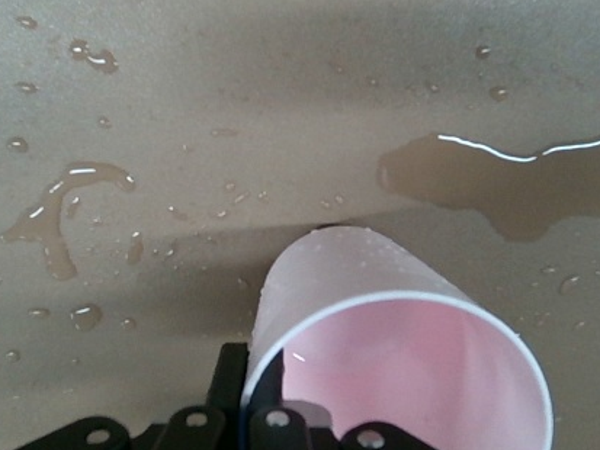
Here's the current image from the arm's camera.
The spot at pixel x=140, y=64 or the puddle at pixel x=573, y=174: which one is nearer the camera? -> the spot at pixel x=140, y=64
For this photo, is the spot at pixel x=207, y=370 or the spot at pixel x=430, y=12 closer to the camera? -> the spot at pixel x=430, y=12
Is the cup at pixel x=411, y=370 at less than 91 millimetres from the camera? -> no
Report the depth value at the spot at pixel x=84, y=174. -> 192 millimetres
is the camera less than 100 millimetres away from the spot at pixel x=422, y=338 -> no
